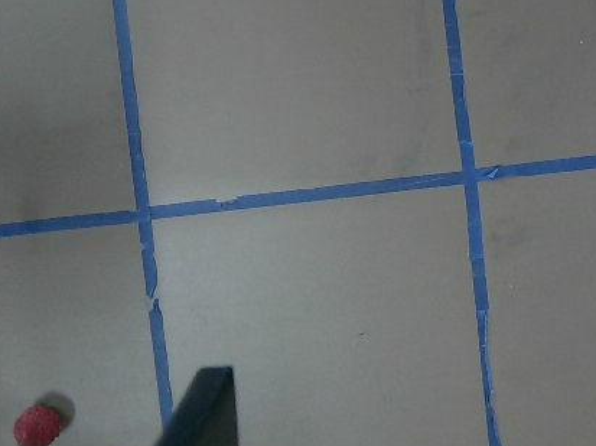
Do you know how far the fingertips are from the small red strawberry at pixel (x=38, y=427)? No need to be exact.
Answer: About 434 mm from the small red strawberry at pixel (x=38, y=427).
